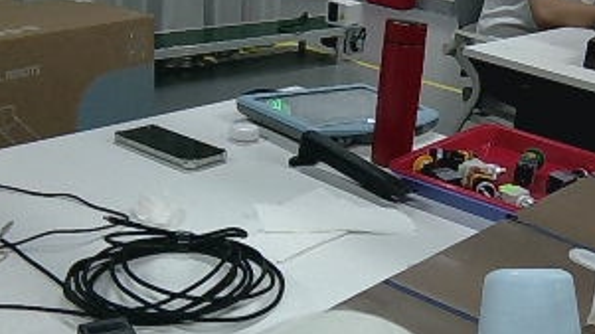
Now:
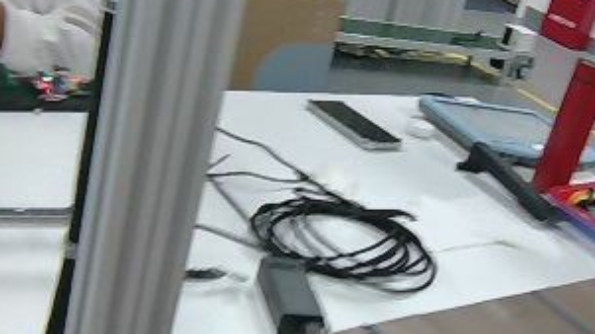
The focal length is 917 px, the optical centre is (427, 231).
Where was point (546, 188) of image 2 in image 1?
[387, 162]
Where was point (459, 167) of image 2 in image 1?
[292, 162]
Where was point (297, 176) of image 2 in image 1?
[111, 221]
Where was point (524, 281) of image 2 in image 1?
[382, 267]
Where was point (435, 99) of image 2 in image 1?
[255, 97]
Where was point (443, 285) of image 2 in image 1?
[295, 297]
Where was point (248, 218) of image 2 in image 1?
[61, 282]
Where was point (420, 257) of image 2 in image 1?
[262, 274]
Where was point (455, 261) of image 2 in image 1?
[304, 267]
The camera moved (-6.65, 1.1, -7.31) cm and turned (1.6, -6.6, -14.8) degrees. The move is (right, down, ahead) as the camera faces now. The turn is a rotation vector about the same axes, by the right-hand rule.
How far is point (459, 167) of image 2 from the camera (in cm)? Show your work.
Match in image 1: (292, 162)
Lens distortion: small
Corrected for the turn = (292, 162) rotated by (-1.6, 6.6, 14.8) degrees = (416, 170)
Shift in x = 416 - 459 = -43 px
Pixels from centre = 416 - 427 = -11 px
Depth = (focal length * move right - pixels from centre * move ahead) / shift = (917 * (-6.65) - (-11) * (-7.31)) / (-43) = (-6098.05 - 80.41) / (-43) = -6178.46 / (-43) = 143.7 cm
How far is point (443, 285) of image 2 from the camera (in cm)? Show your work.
Match in image 1: (295, 297)
Lens distortion: small
Corrected for the turn = (295, 297) rotated by (-1.6, 6.6, 14.8) degrees = (385, 300)
Shift in x = 385 - 443 = -58 px
Pixels from centre = 385 - 427 = -42 px
Depth = (focal length * move right - pixels from centre * move ahead) / shift = (917 * (-6.65) - (-42) * (-7.31)) / (-58) = (-6098.05 - 307.02) / (-58) = -6405.07 / (-58) = 110.4 cm
